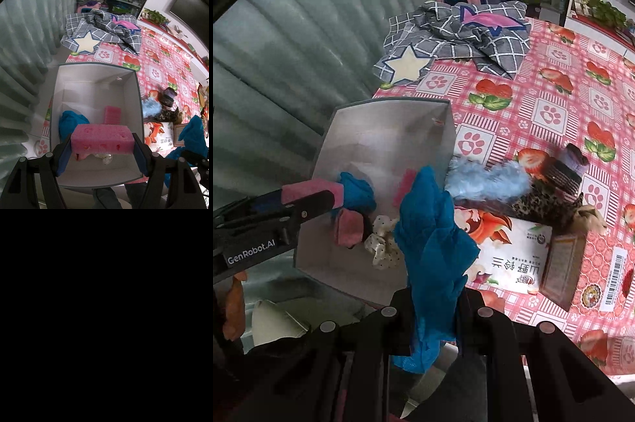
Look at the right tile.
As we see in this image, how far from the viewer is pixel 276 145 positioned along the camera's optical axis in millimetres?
547

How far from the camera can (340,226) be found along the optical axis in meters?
0.278

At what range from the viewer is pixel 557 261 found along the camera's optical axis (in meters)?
0.185

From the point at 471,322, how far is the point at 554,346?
0.035 metres

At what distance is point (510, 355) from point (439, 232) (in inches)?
2.53

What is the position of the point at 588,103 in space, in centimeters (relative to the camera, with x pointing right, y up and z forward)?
(35.3, 24.6, 27.8)

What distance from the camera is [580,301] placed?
0.122 metres

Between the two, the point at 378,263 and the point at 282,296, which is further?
the point at 282,296

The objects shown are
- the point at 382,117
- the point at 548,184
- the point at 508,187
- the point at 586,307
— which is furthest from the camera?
the point at 382,117

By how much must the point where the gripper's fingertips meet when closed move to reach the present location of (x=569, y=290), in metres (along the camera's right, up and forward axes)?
(0.123, -0.029, 0.010)

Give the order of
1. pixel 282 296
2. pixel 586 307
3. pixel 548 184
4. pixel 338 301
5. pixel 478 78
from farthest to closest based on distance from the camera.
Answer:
1. pixel 338 301
2. pixel 282 296
3. pixel 478 78
4. pixel 548 184
5. pixel 586 307

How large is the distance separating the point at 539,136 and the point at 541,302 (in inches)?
11.24

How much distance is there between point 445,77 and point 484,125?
0.517ft

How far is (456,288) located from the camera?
0.086 m

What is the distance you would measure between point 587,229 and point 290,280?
3.622ft

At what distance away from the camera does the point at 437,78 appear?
371 mm

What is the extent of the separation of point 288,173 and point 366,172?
0.510 meters

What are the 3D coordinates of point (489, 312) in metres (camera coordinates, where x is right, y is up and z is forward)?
(0.026, -0.041, 0.070)

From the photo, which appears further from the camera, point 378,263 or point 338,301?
point 338,301

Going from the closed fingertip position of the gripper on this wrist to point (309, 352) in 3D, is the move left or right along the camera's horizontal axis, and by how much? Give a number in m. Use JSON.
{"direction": "left", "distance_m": 0.051}

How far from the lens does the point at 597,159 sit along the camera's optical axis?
262 mm

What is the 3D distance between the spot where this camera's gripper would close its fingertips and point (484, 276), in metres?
0.125

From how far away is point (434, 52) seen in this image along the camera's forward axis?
0.342m

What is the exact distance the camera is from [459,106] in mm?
346

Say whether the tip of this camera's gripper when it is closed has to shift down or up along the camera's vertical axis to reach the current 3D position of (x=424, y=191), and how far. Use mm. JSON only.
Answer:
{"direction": "up", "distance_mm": 53}

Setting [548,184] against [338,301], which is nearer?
[548,184]

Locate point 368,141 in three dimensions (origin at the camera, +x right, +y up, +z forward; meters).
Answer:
(-0.113, 0.139, 0.376)
